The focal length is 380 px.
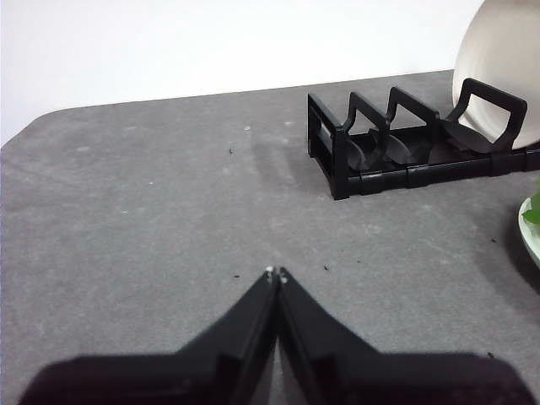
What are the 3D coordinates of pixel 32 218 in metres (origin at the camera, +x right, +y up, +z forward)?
(-0.250, -0.015, 0.394)

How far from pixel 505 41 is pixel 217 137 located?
38.0 centimetres

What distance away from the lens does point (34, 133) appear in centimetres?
60.8

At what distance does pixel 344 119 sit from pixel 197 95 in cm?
30.4

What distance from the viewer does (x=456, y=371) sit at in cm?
5.4

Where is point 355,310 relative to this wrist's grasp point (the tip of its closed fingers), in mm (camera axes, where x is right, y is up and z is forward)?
(56, -49, 137)

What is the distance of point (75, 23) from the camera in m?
0.646

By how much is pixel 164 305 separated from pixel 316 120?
26.4cm

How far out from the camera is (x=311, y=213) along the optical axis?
37.3 cm

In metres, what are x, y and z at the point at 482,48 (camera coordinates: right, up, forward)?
(0.254, 0.191, 0.475)

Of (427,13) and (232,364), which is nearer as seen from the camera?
(232,364)

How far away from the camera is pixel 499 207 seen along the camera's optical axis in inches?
14.28

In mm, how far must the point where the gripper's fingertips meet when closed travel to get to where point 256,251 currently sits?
198

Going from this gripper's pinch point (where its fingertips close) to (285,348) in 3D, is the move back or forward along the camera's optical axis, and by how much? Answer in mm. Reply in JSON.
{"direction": "back", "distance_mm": 30}

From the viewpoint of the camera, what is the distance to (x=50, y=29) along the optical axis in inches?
25.39

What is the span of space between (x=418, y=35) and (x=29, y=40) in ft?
2.299

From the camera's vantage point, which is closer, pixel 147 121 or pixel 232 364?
pixel 232 364

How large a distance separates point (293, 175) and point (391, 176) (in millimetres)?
111

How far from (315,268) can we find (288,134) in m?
0.282

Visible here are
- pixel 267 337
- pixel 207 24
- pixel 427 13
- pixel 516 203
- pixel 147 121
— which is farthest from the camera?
pixel 427 13

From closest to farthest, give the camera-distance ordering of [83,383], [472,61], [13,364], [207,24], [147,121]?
[83,383] → [13,364] → [472,61] → [147,121] → [207,24]

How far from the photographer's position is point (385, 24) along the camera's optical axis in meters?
0.726

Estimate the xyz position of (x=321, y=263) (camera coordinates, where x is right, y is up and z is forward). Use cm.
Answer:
(3.7, -5.0, 31.3)

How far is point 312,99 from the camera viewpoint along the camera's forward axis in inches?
17.20

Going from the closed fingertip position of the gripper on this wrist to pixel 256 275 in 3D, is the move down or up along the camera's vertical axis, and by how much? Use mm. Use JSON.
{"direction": "down", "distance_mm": 31}

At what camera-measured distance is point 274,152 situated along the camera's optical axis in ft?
1.632

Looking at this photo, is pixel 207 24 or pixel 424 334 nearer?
pixel 424 334
